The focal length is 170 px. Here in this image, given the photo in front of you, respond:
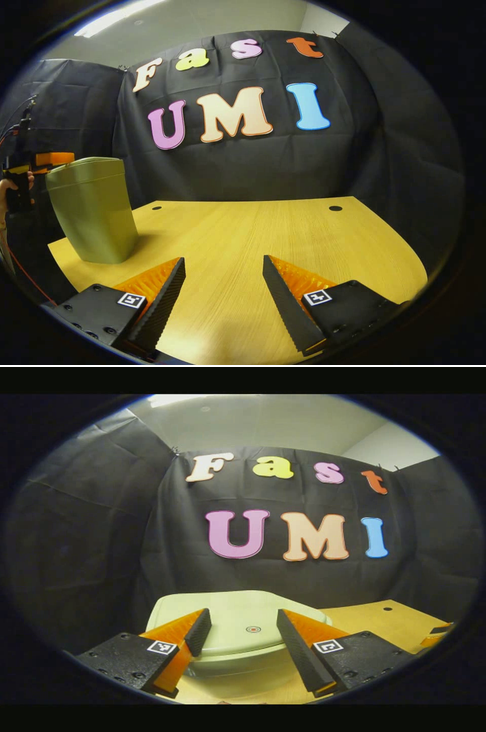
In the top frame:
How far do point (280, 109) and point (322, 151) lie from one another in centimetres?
28.1

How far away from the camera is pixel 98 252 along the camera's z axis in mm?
241

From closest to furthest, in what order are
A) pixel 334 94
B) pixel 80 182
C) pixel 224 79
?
pixel 80 182 < pixel 334 94 < pixel 224 79

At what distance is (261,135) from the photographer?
0.734m

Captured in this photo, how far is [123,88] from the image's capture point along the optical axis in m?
0.876

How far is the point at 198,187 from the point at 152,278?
792mm

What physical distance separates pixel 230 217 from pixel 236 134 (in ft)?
1.460

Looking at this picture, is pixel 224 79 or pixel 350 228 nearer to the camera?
pixel 350 228

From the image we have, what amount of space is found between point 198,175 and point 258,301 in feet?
2.457

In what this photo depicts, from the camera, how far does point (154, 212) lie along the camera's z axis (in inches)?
26.97

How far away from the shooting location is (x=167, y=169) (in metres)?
0.893

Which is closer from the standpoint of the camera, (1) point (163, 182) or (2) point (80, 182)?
(2) point (80, 182)

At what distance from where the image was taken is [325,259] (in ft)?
0.892

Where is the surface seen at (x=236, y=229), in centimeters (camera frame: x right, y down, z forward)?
(-1.9, 15.4, 46.3)

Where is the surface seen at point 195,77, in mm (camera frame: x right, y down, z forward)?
(-246, -724, 776)

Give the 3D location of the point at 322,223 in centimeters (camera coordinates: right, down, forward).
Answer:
(24.3, 12.8, 44.7)

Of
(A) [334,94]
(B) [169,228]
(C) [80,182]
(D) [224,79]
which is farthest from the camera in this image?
(D) [224,79]

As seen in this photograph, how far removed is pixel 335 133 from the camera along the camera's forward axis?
640 mm

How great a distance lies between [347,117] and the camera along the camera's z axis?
0.607m

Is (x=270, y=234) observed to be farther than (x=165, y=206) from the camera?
No

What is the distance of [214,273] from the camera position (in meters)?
0.266

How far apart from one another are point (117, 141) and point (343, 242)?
4.580 ft

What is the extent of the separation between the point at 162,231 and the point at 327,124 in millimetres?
823
